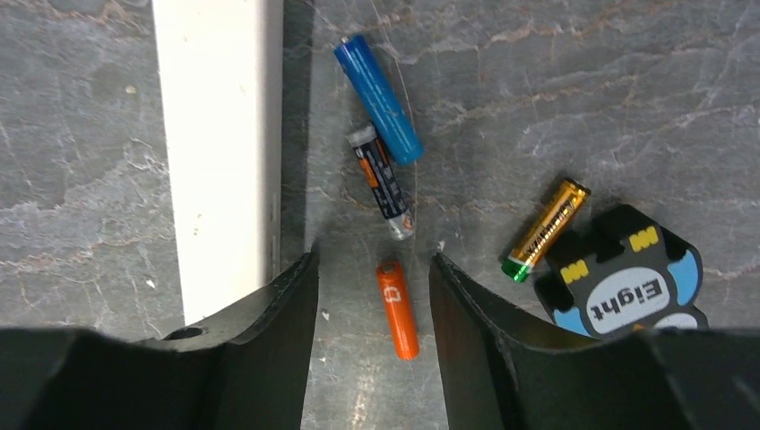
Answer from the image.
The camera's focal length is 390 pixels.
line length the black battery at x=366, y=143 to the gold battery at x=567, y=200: 3 in
